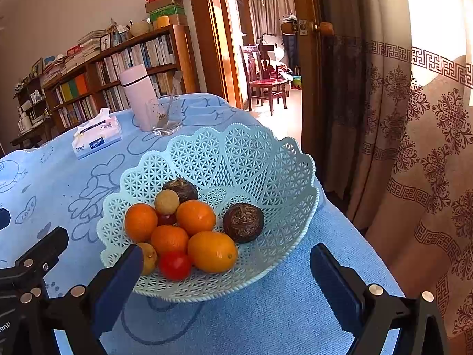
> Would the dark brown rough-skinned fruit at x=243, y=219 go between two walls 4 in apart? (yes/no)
Yes.
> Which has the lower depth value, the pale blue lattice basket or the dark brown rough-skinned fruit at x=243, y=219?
The dark brown rough-skinned fruit.
